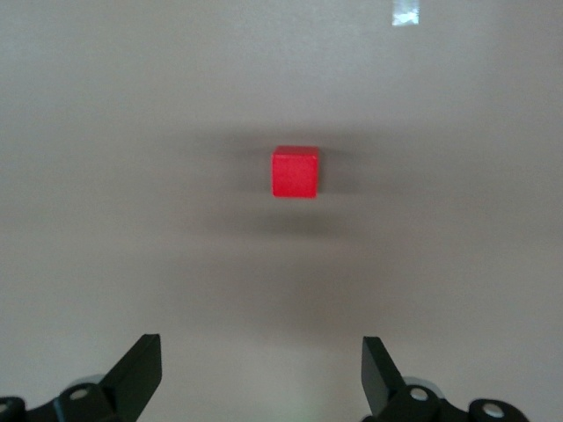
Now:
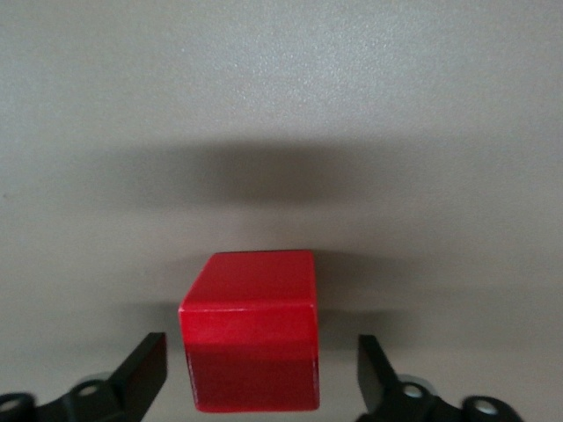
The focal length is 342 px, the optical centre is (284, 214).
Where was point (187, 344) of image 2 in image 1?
[273, 167]
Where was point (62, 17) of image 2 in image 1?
[232, 46]
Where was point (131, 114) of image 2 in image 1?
[252, 84]
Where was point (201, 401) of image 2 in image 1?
[275, 190]
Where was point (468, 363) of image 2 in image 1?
[380, 200]
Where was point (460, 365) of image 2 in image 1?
[376, 201]
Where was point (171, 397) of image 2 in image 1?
[252, 210]
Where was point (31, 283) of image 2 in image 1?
[200, 153]
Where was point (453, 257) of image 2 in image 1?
[374, 151]
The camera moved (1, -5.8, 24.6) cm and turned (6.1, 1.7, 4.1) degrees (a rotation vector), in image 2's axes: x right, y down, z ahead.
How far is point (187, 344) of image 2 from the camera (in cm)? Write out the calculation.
In image 1: (273, 167)
Lens distortion: small
Without the rotation = (273, 167) rotated by (-6.1, -1.7, -4.1) degrees = (261, 205)
Shift in y = 205 - 344 = -139 px
Pixels from centre = 205 - 214 = -9 px
Depth = (focal length × move down - pixels from centre × move ahead) / shift = (342 × (-5.8) - (-9) × 24.6) / (-139) = (-1983.6 - (-221.4)) / (-139) = -1762.2 / (-139) = 12.7 cm
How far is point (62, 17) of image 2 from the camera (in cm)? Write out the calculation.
In image 1: (232, 46)
Lens distortion: small
Without the rotation = (232, 46) rotated by (-6.1, -1.7, -4.1) degrees = (214, 93)
Shift in x = 214 - 62 = 152 px
Pixels from centre = 214 - 284 = -70 px
Depth = (focal length × move right - pixels from centre × move ahead) / shift = (342 × 1 - (-70) × 24.6) / 152 = (342 - (-1722)) / 152 = 2064 / 152 = 13.6 cm
